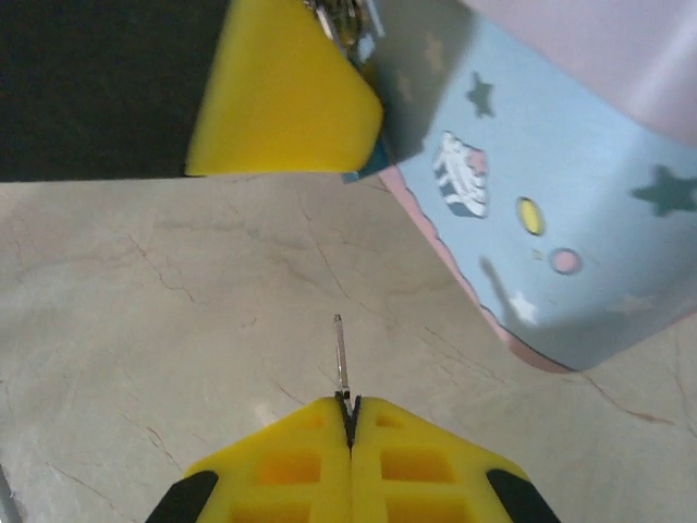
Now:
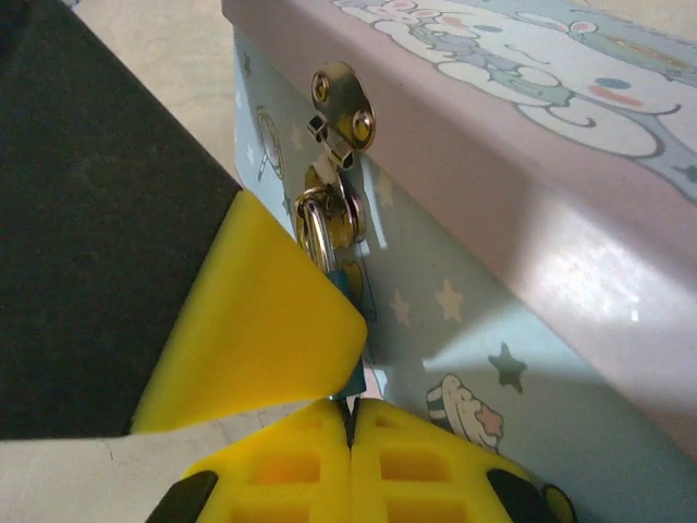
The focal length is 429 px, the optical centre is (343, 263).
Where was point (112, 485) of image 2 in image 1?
[198, 319]
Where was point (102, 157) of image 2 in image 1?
out of view
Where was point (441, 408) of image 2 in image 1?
moved
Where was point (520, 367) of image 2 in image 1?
moved
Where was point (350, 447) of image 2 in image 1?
on the gripper
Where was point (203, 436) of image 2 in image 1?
[271, 269]
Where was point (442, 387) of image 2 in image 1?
moved
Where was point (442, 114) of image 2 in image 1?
out of view
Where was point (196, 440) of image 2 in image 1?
[266, 274]
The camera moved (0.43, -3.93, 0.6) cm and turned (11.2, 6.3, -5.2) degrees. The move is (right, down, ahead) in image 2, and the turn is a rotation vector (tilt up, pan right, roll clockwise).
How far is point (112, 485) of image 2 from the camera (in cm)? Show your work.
In image 1: (198, 319)
Lens distortion: small
Without the rotation = (198, 319) rotated by (-11.2, -6.3, 5.2) degrees = (126, 395)
Disparity in y = 395 - 485 = -90 px
Pixels from centre = 395 - 263 = 132 px
Depth = (focal length * move down - pixels from centre * move ahead) / disparity = (429 * (-3.93) - 132 * 0.6) / (-90) = (-1685.97 - 79.2) / (-90) = -1765.17 / (-90) = 19.6 cm
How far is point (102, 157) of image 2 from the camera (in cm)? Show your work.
In image 1: out of view, so can't triangulate
Depth: about 5.2 cm
